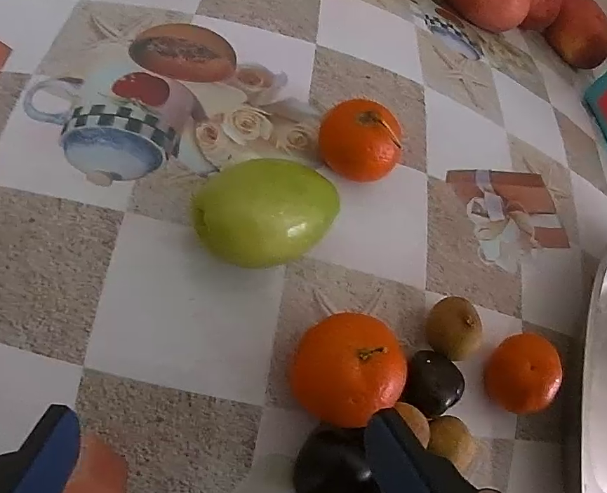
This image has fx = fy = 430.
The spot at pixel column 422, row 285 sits 19.2 cm from the camera.
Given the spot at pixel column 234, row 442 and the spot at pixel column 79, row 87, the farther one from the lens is the spot at pixel column 79, row 87.
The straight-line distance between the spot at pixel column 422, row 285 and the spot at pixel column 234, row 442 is 10.7 cm.
